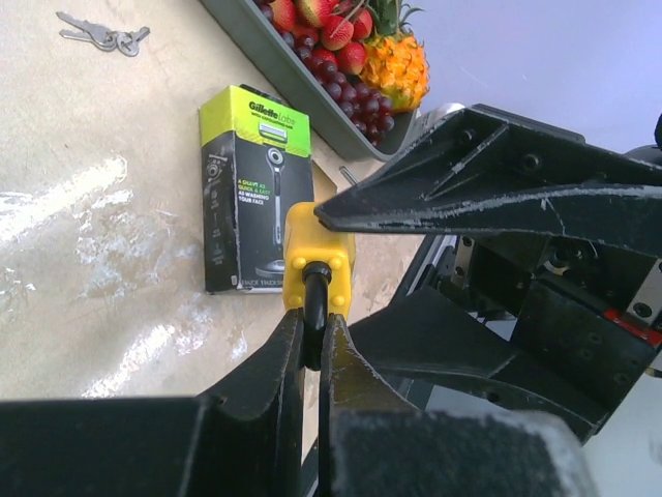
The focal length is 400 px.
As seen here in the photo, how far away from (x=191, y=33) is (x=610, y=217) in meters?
0.412

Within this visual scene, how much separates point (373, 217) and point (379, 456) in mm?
111

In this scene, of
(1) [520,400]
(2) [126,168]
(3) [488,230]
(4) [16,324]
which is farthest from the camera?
(2) [126,168]

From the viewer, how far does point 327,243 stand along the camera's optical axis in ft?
0.478

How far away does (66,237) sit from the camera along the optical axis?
0.289 metres

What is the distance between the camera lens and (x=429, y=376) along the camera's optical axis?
0.184 metres

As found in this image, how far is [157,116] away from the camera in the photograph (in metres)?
0.356

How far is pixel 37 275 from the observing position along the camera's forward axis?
27.3 cm

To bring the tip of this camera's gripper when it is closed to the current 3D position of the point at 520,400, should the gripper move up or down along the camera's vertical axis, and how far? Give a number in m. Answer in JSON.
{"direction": "down", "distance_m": 0.042}

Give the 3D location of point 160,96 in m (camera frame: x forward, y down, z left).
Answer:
(0.361, -0.140, 0.159)

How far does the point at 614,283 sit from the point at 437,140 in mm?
92

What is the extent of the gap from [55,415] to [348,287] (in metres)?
0.120

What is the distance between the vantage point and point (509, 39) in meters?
0.653

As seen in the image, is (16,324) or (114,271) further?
(114,271)

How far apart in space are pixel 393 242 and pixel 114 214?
1.279ft

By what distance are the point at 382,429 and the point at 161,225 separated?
1.145 ft

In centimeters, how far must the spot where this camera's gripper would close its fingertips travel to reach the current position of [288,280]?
1.7

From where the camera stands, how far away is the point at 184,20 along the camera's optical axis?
0.392 metres

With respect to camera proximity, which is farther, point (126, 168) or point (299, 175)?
point (299, 175)

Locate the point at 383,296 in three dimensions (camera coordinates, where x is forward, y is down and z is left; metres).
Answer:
(0.566, 0.063, -0.064)

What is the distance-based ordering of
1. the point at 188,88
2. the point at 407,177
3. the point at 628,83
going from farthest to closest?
the point at 628,83 > the point at 188,88 > the point at 407,177

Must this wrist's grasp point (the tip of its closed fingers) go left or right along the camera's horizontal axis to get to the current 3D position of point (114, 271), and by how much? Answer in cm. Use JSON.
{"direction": "left", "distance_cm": 16.4}

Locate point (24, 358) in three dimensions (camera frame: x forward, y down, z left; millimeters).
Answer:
(260, 70, 205)

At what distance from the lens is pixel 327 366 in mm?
92

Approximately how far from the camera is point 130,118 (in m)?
0.337

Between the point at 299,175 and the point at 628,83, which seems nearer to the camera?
the point at 299,175

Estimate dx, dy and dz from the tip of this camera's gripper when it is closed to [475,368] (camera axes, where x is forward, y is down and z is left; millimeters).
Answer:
(34, 28, -71)
